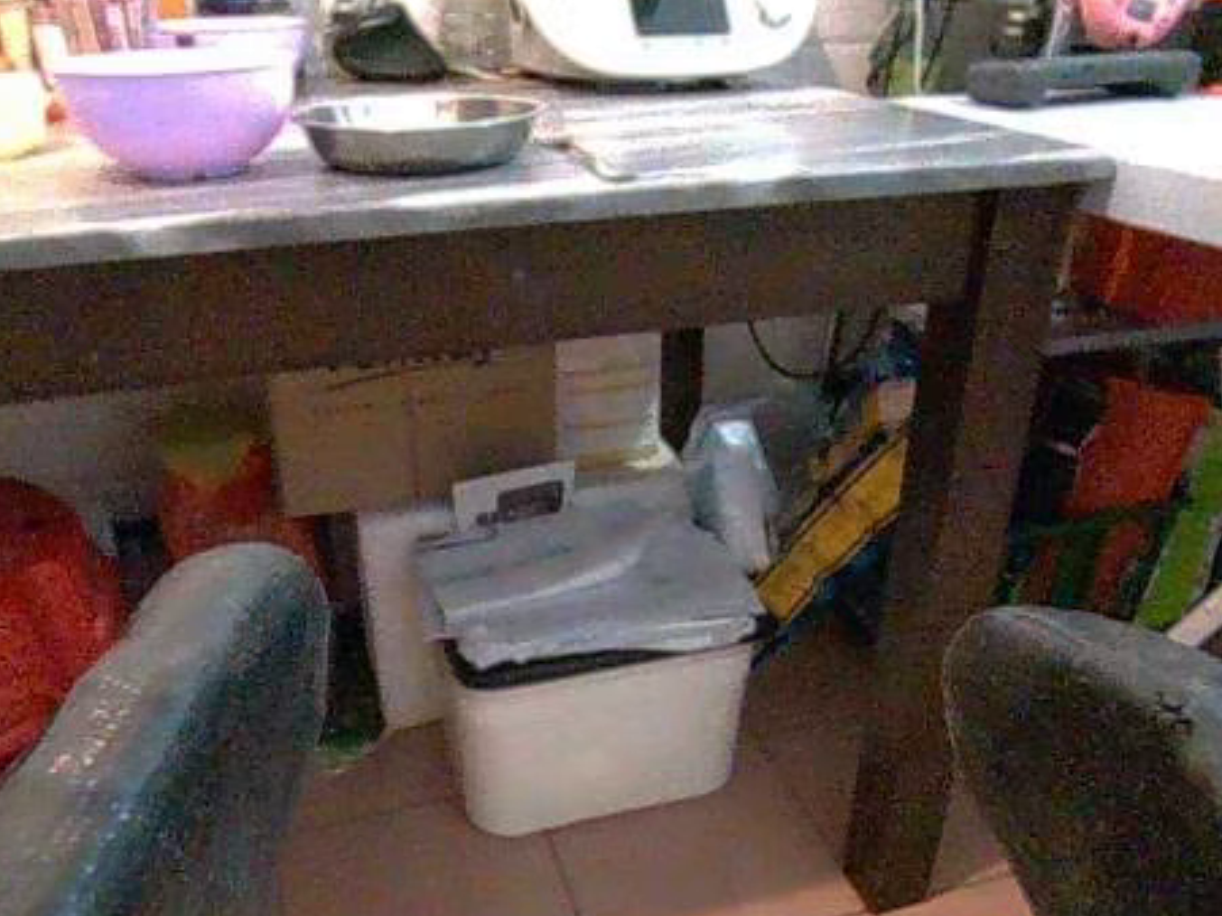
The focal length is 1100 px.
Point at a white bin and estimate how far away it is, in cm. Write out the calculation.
Position in the image: (619, 738)
Edge pixels: (456, 750), (734, 732)
Span in pixels = √((734 - 456)² + (750 - 732)²) = 279 px
Actual span ≈ 29.7 cm
Distance from the camera = focal length · actual span / span in pixels = 1100 · 29.7 / 279 = 117.1 cm
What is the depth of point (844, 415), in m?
1.193
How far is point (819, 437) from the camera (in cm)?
128.0
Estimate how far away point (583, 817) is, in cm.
118.2
